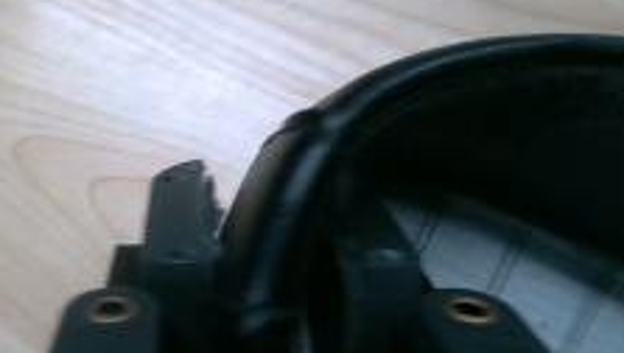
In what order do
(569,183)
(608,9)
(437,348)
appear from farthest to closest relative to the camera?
(608,9)
(569,183)
(437,348)

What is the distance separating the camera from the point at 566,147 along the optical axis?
0.434ft

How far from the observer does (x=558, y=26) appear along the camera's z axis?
0.169 meters

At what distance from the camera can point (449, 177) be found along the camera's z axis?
0.470 ft

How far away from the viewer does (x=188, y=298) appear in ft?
0.255

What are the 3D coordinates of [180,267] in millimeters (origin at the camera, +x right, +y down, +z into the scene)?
(-17, 12, 77)

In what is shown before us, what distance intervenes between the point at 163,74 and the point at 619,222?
0.389 feet

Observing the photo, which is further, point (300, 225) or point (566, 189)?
point (566, 189)

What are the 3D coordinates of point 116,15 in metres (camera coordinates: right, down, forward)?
(-0.061, -0.050, 0.182)

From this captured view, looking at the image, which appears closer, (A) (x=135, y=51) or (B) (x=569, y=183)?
(B) (x=569, y=183)

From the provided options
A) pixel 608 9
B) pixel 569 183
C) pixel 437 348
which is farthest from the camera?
pixel 608 9

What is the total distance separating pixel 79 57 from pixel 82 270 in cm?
6.6

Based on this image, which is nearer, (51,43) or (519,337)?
(519,337)

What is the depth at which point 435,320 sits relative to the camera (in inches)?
2.89

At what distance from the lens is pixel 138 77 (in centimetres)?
17.5

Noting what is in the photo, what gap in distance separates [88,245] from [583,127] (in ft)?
0.399

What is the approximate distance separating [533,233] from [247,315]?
0.288ft

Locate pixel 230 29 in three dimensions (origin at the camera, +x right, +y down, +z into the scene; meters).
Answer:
(-0.024, -0.043, 0.177)

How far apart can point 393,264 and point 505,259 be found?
71 millimetres

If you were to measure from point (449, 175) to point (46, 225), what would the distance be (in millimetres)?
109

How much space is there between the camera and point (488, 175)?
13.7cm

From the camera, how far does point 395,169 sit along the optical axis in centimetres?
14.2

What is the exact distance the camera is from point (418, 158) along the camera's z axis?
0.447 ft
